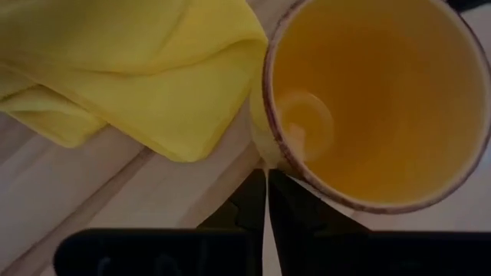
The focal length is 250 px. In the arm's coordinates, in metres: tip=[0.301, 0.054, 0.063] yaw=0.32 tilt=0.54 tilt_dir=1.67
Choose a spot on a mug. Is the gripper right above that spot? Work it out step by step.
Mug: pixel (370, 99)
Where the gripper would land: (270, 184)
Offset right in the picture ≈ 0.057 m
Offset up in the picture ≈ 0.044 m
Picture right, in the arm's axes = (cos(yaw), sin(yaw)) = (cos(0.32), sin(0.32)) = (0.949, 0.315)
Picture up, in the arm's axes = (-sin(yaw), cos(yaw)) = (-0.315, 0.949)
Move = offset right × picture right + offset up × picture up = 0.057 × (0.949, 0.315) + 0.044 × (-0.315, 0.949) = (0.040, 0.060) m
Goal = tip + move = (0.301, 0.054) + (0.040, 0.060) = (0.341, 0.114) m
Length of the move = √(0.040² + 0.060²) = 0.072 m
Lined up (within 0.02 m)? 0.072 ≥ 0.02, so no
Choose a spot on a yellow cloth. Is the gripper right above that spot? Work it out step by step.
Yellow cloth: pixel (143, 65)
Where the gripper would land: (270, 184)
Offset right in the picture ≈ -0.072 m
Offset up in the picture ≈ 0.078 m
Picture right, in the arm's axes = (cos(yaw), sin(yaw)) = (cos(0.32), sin(0.32)) = (0.949, 0.315)
Picture up, in the arm's axes = (-sin(yaw), cos(yaw)) = (-0.315, 0.949)
Move = offset right × picture right + offset up × picture up = -0.072 × (0.949, 0.315) + 0.078 × (-0.315, 0.949) = (-0.093, 0.051) m
Goal = tip + move = (0.301, 0.054) + (-0.093, 0.051) = (0.208, 0.105) m
Length of the move = √((-0.093)² + 0.051²) = 0.106 m
Lined up (within 0.02 m)? 0.106 ≥ 0.02, so no
